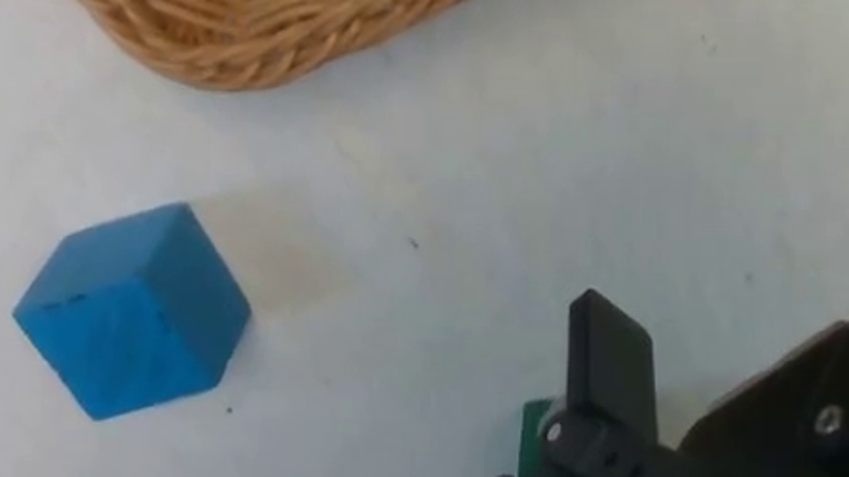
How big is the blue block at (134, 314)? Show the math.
Real span ≈ 6.7 cm
Edge pixels: (53, 365), (222, 260)
Span in pixels = √((222 − 53)² + (365 − 260)²) = 199 px
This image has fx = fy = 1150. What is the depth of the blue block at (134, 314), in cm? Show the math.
Depth = focal length × real span / span in pixels = 1150 × 6.7 / 199 = 38.7 cm
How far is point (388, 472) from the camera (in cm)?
48.4
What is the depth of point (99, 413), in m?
0.402
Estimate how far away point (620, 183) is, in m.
0.403
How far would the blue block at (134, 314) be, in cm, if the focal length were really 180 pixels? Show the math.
Depth = focal length × real span / span in pixels = 180 × 6.7 / 199 = 6.1 cm
